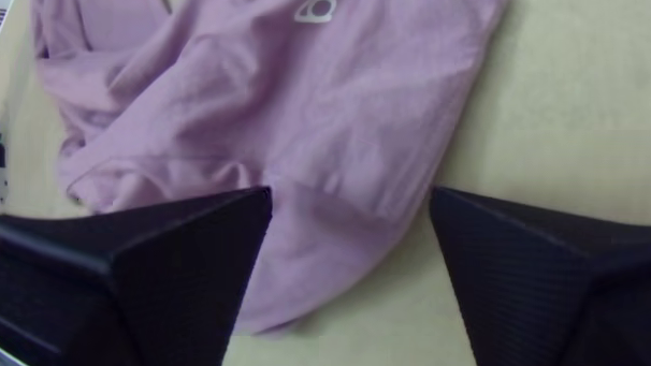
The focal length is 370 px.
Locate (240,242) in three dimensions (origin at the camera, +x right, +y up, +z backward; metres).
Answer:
(-0.021, -0.015, -0.089)

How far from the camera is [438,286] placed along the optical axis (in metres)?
0.144

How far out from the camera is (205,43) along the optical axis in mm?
134

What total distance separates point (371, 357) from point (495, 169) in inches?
3.98

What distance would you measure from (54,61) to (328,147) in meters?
0.230

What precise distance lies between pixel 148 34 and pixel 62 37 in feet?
0.357

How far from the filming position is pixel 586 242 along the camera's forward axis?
0.048 meters

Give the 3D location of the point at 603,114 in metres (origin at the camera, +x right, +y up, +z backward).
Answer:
(0.107, 0.021, -0.112)

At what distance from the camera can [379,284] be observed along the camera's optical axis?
15.5cm

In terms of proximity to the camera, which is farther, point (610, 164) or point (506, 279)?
point (610, 164)

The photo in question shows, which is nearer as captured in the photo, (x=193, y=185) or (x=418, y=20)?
(x=418, y=20)

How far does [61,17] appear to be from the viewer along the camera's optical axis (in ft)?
0.814

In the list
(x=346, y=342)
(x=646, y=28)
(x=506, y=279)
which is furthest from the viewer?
(x=346, y=342)

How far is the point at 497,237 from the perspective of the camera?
2.73 inches

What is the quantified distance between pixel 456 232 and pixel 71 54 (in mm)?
292

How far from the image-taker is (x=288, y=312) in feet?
0.458

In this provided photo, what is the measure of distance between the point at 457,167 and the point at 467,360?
0.086 metres

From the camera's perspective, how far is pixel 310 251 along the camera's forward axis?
5.07 inches

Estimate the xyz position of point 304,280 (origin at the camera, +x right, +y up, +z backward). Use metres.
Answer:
(-0.008, -0.036, -0.133)

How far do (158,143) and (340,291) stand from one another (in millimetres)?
86

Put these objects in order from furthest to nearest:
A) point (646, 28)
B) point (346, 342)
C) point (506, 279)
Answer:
point (346, 342)
point (646, 28)
point (506, 279)

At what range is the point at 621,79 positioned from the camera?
0.107 metres

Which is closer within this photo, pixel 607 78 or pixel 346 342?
pixel 607 78
